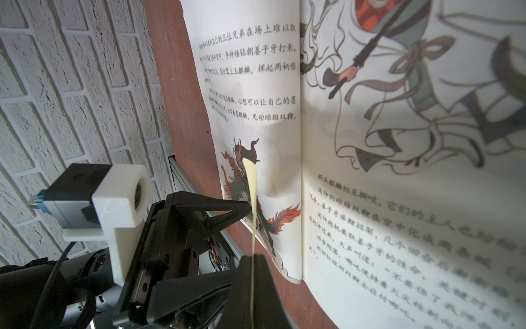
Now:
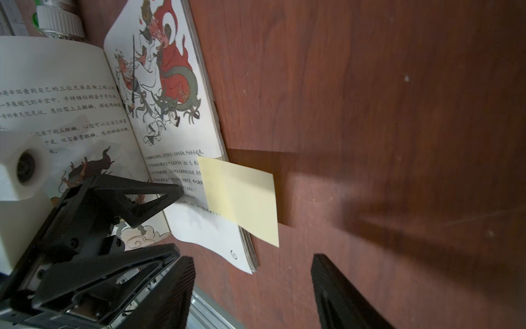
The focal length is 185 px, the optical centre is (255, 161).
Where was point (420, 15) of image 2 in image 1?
out of view
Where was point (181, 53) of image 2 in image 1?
out of view
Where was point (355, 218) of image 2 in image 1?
out of view
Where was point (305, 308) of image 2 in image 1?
out of view
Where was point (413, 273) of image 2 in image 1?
out of view
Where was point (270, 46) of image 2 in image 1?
out of view
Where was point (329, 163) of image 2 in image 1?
out of view
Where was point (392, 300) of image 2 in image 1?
out of view
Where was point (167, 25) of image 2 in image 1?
out of view
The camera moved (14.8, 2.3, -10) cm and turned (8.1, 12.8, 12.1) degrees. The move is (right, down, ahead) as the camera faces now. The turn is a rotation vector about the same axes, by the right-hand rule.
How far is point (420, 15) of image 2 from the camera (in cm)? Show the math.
In image 1: out of view, so can't triangulate
Depth by eye ≈ 6.4 cm
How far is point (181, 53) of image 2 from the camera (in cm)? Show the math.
In image 1: out of view, so can't triangulate
Depth by eye ≈ 13.5 cm
